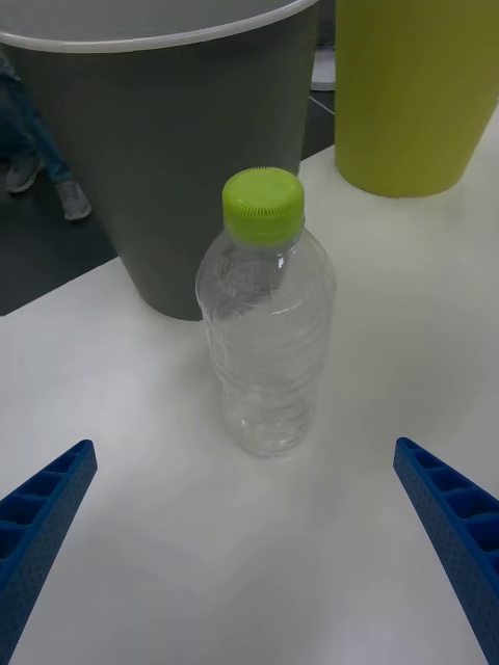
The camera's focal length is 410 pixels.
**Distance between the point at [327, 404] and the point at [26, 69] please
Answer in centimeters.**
28.2cm

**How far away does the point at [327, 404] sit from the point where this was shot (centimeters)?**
31.9cm

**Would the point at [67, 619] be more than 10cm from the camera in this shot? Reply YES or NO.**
YES

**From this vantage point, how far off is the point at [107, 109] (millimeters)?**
210mm

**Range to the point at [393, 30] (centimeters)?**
34.4cm

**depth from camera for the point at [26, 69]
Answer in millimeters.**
206mm

